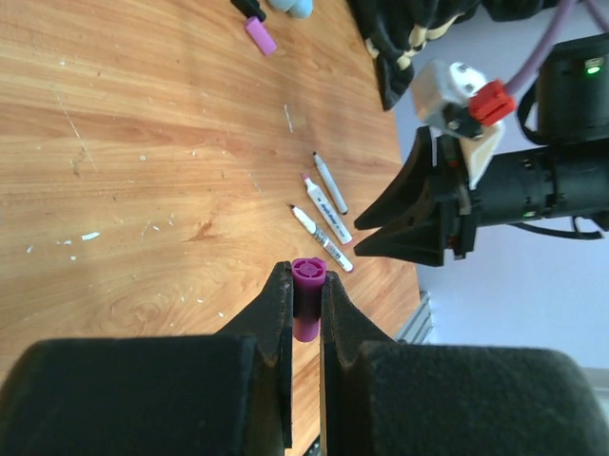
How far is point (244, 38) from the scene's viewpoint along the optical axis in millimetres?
301

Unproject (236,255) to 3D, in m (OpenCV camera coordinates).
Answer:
(-0.053, 0.017, 0.269)

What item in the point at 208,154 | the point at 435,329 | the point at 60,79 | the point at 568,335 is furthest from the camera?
the point at 435,329

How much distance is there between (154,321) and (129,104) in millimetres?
121

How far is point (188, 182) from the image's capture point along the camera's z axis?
23.7 cm

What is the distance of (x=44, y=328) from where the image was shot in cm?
15.8

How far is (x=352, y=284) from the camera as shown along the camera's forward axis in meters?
0.440

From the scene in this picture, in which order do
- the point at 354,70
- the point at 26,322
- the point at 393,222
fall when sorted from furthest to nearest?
the point at 354,70 > the point at 393,222 > the point at 26,322

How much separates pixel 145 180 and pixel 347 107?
0.335 metres

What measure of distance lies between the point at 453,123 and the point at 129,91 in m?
0.188

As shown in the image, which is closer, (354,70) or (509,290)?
(354,70)

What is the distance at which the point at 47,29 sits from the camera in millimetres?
171

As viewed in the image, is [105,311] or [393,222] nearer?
[105,311]

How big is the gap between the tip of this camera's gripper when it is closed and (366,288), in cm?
34.1

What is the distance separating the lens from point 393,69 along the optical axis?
0.617 meters

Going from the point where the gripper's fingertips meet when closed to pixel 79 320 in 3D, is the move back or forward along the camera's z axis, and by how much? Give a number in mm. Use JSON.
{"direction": "forward", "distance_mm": 21}

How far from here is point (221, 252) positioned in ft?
0.839

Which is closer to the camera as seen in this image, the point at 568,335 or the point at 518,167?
the point at 518,167

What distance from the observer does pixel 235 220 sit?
0.272 metres

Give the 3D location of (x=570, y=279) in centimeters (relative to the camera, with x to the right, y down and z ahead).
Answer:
(45.3, 8.4, 64.0)

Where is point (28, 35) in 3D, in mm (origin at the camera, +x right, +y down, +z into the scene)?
(-126, -87, 164)

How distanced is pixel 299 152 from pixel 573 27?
535mm

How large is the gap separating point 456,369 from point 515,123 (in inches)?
28.58

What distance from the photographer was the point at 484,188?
0.901ft

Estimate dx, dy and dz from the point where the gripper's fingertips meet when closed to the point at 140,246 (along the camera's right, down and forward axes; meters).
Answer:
(-0.092, -0.010, 0.053)

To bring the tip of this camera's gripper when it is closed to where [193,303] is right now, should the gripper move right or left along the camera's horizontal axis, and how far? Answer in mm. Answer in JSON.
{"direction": "left", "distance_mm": 72}

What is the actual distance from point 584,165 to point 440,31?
42.3cm
